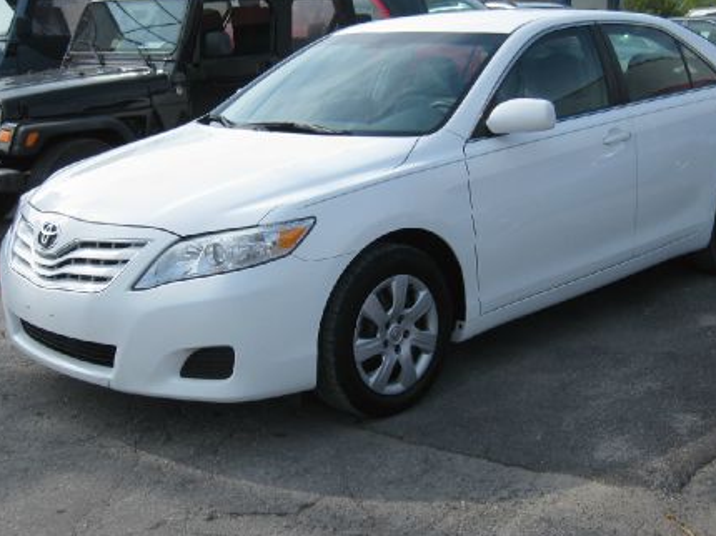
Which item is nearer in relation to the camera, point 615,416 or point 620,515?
point 620,515

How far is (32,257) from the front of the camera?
16.1 ft

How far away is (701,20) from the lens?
62.2 feet

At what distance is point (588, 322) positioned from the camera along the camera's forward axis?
6.12 meters

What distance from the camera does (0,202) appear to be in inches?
360

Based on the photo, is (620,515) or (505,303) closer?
(620,515)

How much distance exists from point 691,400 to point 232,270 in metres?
2.11

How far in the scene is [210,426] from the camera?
4805 millimetres

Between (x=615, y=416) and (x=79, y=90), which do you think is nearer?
(x=615, y=416)

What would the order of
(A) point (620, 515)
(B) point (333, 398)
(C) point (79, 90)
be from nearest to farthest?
(A) point (620, 515) → (B) point (333, 398) → (C) point (79, 90)

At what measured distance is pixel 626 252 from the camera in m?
5.90

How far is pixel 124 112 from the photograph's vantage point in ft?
27.7

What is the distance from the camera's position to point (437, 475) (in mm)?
4256

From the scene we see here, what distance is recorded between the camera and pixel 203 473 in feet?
14.3

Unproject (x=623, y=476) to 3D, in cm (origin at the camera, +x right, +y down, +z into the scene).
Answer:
(99, 78, 416)

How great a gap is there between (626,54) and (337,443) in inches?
114

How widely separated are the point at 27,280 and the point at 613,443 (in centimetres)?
256

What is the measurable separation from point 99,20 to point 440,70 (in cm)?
503

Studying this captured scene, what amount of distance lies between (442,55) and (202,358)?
2.09m

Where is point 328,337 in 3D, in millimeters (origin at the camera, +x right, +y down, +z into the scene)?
(-117, 277, 4491)

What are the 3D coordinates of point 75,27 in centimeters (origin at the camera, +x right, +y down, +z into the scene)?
(-255, -218, 1009)

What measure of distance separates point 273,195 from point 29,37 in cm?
715

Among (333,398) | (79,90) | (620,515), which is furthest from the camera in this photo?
(79,90)
